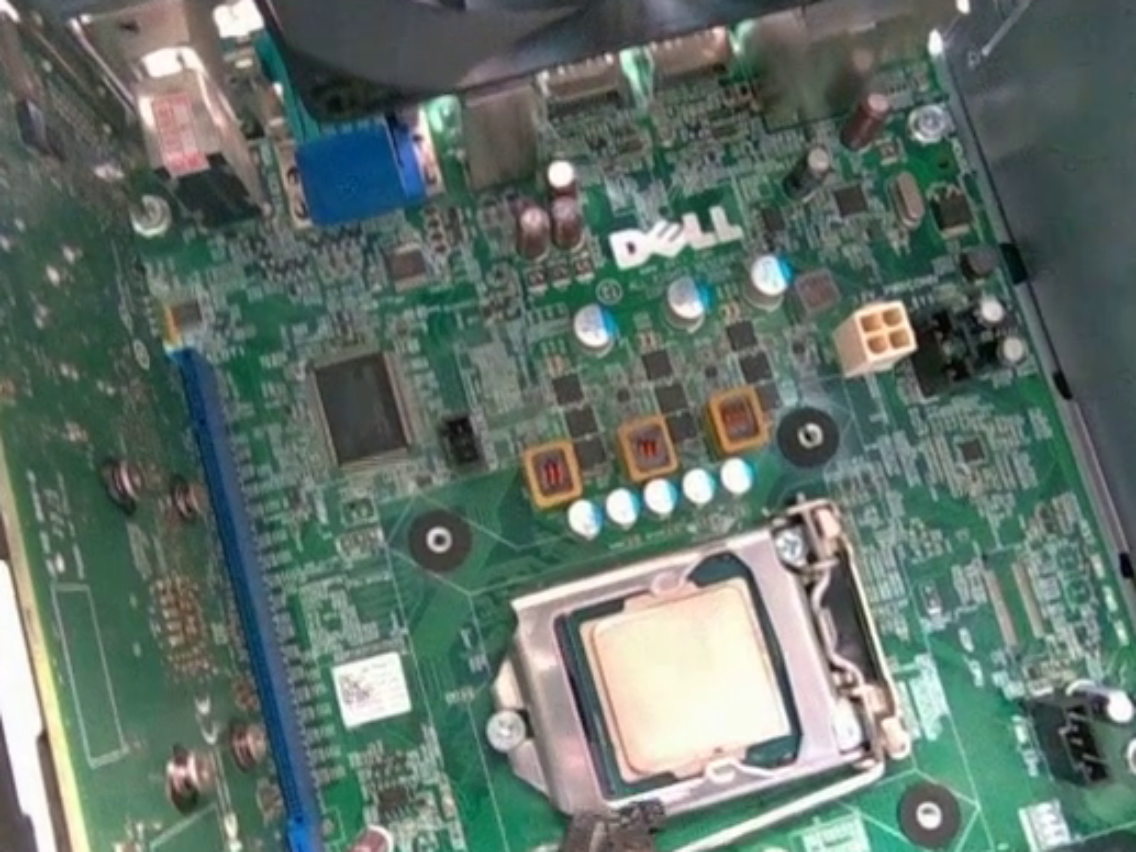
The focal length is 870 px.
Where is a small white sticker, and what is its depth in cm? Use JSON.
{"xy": [370, 686], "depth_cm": 16.5}
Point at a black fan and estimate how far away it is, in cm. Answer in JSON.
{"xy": [376, 38], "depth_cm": 11.2}
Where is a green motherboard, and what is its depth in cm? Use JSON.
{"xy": [401, 359], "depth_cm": 17.2}
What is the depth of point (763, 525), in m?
0.166
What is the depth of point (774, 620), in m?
0.163
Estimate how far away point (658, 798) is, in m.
0.159
